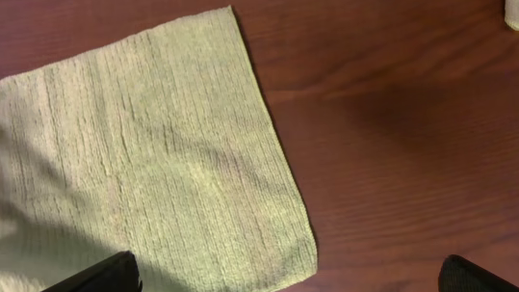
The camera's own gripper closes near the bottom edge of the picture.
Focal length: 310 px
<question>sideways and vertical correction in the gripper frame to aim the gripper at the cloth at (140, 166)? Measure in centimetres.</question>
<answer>Go 15.0 cm to the left and 6.2 cm down.</answer>
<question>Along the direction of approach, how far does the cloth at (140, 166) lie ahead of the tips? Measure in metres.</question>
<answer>About 0.215 m, forward only.</answer>
